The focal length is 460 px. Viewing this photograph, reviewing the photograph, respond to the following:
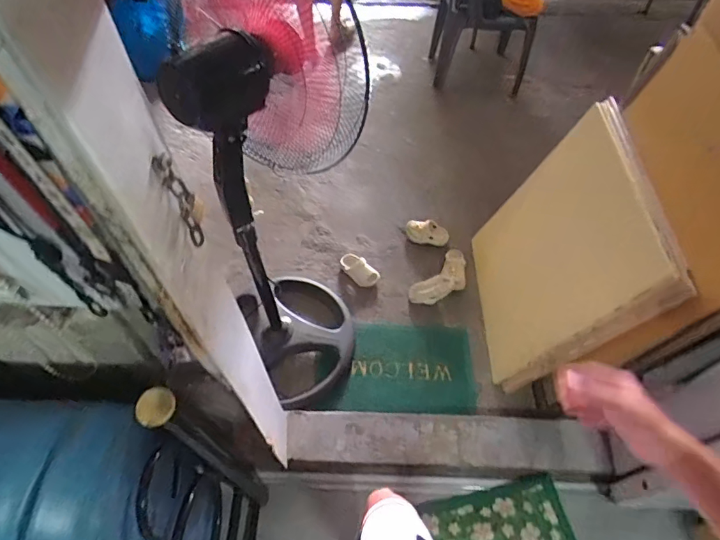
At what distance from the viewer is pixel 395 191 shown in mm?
2186

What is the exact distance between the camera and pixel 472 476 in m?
1.321

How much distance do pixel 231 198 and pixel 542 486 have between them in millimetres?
1144

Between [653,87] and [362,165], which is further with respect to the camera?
[362,165]

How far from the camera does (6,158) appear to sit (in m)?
0.401

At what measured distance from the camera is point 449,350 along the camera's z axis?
61.45 inches

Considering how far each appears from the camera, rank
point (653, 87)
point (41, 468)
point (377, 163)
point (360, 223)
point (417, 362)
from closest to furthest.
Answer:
point (41, 468) < point (653, 87) < point (417, 362) < point (360, 223) < point (377, 163)

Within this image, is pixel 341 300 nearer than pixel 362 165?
Yes

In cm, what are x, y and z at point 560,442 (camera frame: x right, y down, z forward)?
(57.3, 49.1, 130.7)

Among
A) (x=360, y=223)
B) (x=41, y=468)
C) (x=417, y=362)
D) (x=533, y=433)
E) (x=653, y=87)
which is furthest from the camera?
(x=360, y=223)

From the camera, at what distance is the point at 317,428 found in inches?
52.50

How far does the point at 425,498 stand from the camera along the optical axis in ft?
4.274

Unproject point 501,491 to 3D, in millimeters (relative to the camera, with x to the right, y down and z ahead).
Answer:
(402, 629, 1302)

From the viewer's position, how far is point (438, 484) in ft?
4.309

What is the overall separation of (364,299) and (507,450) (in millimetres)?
681

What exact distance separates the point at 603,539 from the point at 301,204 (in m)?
1.537

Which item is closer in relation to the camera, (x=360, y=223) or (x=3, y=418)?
(x=3, y=418)

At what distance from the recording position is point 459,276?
1615 millimetres

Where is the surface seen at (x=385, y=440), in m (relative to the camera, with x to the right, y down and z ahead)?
(0.074, 0.492, 1.318)

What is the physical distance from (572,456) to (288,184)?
56.32 inches

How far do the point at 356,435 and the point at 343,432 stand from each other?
38mm

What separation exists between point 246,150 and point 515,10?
196.4cm

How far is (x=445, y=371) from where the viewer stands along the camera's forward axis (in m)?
1.486
